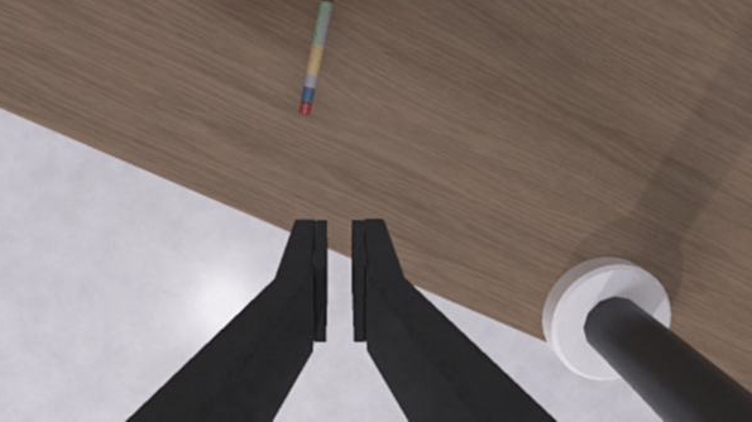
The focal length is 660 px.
The lateral shift required before the jaws line up with the pen is 1.4 cm left.
The left-right offset of the spot at pixel [219, 154] with respect to the end effector is 8.0 cm left.
Depth-wise, along the approach, the pen lies in front of the fingers by 29.7 cm.
Looking through the wrist camera, the vertical separation between the gripper's forward line and the spot at pixel [326, 44] is 0.5 cm up.
